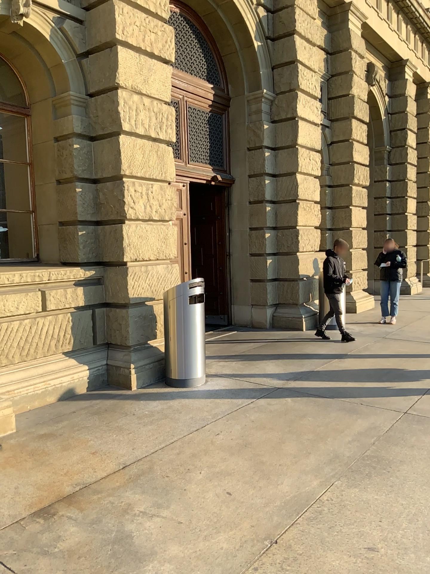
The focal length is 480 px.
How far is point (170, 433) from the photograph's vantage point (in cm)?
420

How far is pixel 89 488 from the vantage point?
3240 mm

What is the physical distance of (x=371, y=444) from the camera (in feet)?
12.6

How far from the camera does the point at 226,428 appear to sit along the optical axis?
4266 mm

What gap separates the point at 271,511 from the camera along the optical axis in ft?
9.59

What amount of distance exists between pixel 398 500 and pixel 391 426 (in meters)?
1.22

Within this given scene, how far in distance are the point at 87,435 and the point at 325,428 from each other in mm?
2088

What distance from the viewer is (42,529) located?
2809mm

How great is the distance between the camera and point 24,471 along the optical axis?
354cm

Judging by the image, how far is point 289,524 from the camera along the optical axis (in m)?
2.79

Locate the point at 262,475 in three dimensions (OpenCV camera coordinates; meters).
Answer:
(0.34, 1.38, 3.38)

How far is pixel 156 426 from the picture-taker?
14.3ft

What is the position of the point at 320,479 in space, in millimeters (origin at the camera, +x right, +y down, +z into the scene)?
(736, 1378, 3295)

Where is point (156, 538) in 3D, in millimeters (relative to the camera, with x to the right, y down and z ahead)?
(-324, 1452, 2686)
